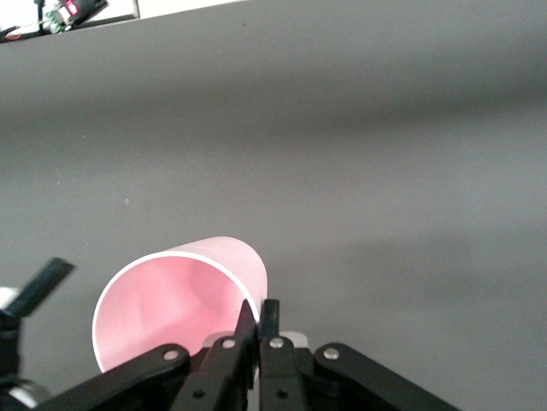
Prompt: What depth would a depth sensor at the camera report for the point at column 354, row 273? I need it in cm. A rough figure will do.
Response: Around 44 cm

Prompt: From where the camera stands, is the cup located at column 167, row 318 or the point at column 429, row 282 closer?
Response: The cup located at column 167, row 318

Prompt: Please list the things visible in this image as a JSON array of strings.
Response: ["pink cup", "black gripper", "grey surface", "metal screws"]

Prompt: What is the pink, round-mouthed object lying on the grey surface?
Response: A pink cup

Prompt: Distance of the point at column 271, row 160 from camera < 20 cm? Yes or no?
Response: No

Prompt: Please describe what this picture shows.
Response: A pink cup lies on its side on a plain grey surface, with the black fingers of a gripper in front of it at the bottom of the view.

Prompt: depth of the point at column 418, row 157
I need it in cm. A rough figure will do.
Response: Around 43 cm

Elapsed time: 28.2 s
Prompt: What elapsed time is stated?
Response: 28.2 s

